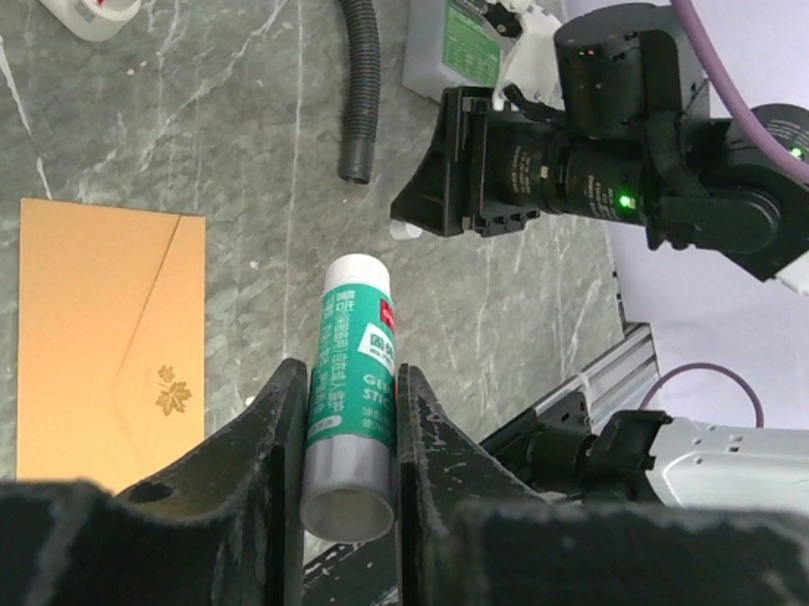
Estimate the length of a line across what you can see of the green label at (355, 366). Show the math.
True size ≈ 1.7 cm
Edges: (315, 364), (393, 368)
Apparent size = √((393 - 315)² + (368 - 364)²) = 78 px
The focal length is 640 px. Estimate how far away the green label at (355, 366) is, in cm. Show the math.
Depth = focal length × true size / apparent size = 640 × 1.7 / 78 = 13.9 cm
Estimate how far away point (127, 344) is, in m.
0.39
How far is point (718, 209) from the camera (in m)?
0.32
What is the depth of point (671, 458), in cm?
51.4
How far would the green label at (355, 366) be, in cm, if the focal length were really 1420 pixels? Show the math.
Depth = focal length × true size / apparent size = 1420 × 1.7 / 78 = 30.9 cm
